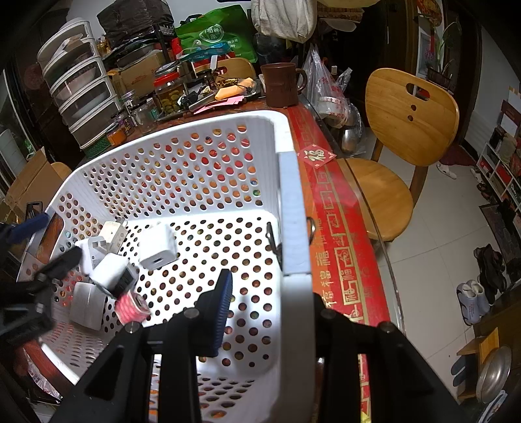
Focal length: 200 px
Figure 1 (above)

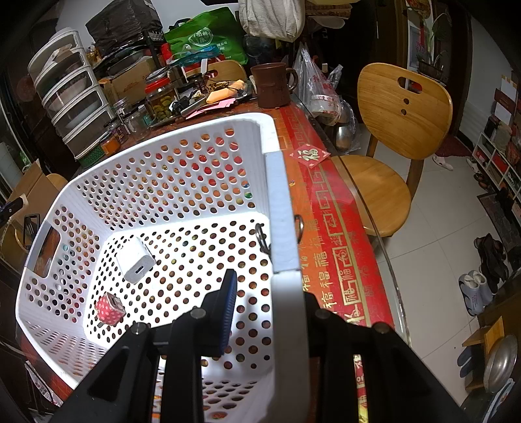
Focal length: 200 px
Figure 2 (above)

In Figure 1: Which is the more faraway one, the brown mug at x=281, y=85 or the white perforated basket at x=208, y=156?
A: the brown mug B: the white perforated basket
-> A
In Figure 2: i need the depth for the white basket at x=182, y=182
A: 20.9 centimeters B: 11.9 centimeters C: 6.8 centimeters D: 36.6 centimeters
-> A
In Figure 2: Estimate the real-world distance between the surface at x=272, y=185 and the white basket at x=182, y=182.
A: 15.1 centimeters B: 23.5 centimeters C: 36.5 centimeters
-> A
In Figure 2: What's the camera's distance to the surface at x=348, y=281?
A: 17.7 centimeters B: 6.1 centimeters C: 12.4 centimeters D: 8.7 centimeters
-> A
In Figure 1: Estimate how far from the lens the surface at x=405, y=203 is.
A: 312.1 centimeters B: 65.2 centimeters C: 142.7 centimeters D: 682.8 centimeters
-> B
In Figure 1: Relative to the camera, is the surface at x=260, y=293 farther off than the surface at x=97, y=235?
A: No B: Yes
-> A
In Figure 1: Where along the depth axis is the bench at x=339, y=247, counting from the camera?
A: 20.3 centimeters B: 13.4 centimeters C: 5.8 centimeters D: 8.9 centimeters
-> A
